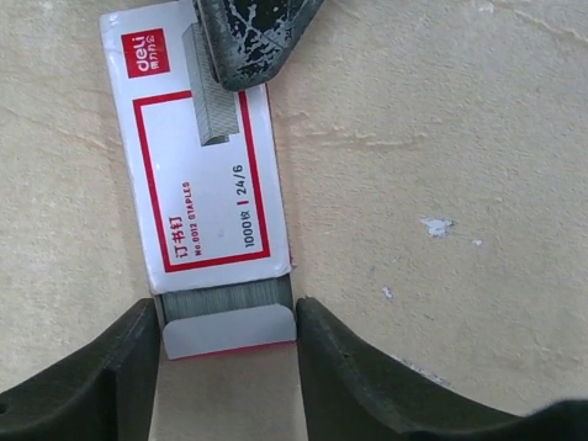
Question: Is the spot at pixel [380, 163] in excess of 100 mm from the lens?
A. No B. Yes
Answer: B.

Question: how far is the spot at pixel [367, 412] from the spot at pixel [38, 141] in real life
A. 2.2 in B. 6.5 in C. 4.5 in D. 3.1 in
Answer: C.

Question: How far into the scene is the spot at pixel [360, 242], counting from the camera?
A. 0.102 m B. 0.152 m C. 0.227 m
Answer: B.

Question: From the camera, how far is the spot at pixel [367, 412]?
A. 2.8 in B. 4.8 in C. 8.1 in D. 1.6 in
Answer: A.

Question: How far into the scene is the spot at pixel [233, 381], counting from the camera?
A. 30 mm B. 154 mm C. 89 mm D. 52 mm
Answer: B.

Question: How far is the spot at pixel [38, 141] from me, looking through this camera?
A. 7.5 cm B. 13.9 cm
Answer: B.

